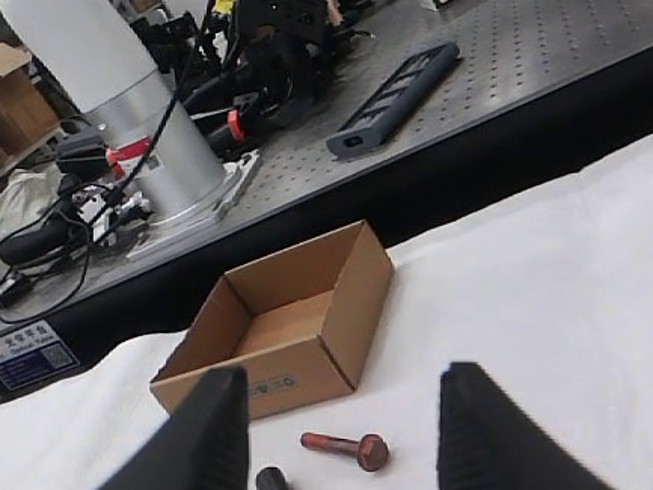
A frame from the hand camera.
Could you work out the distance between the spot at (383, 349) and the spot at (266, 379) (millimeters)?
The distance is about 86 mm.
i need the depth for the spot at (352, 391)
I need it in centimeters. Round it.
About 50 cm.
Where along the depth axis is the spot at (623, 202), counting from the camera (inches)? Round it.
The camera is 21 in from the spot at (623, 202).
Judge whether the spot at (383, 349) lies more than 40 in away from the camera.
No
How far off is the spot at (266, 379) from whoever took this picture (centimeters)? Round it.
It's roughly 52 cm from the lens.
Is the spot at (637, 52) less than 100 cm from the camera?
Yes
